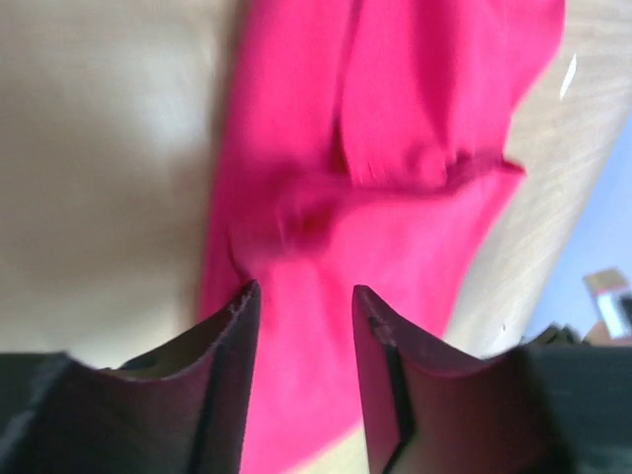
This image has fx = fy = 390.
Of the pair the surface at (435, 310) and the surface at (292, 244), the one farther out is the surface at (435, 310).
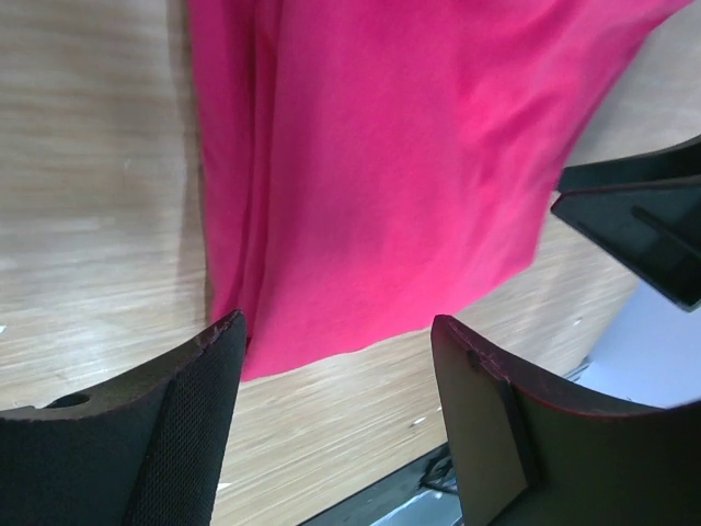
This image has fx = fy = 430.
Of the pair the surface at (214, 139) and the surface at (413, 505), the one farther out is the surface at (413, 505).
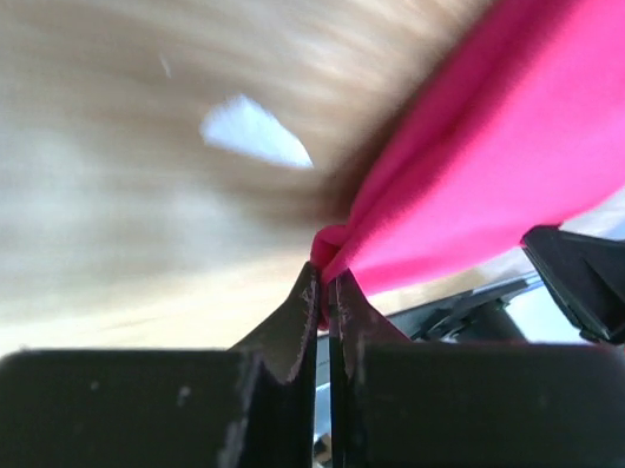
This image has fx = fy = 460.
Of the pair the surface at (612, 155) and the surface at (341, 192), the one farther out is the surface at (612, 155).
